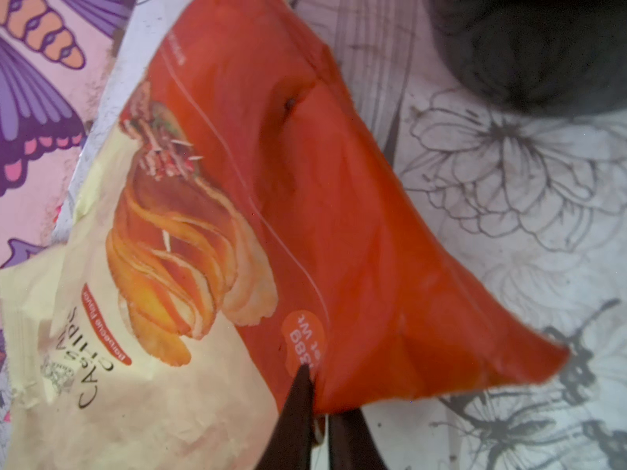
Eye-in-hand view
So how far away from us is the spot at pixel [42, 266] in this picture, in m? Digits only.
0.192
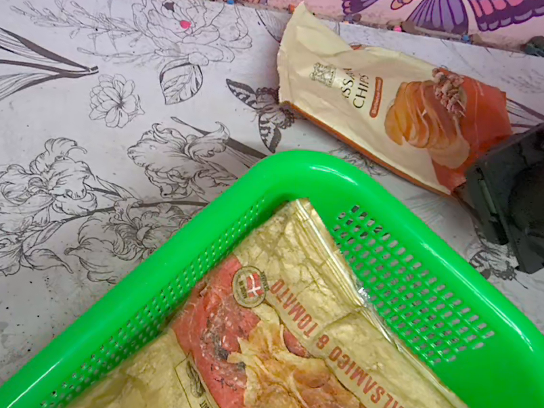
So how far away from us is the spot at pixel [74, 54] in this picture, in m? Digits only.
0.451
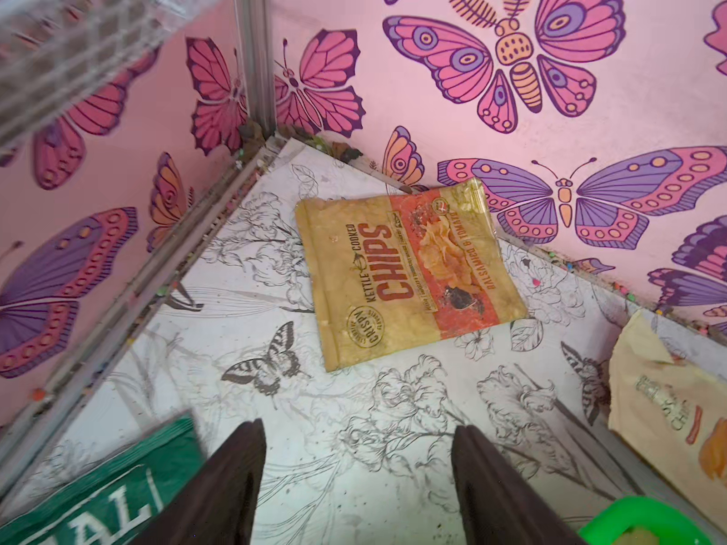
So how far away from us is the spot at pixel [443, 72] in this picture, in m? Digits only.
0.360
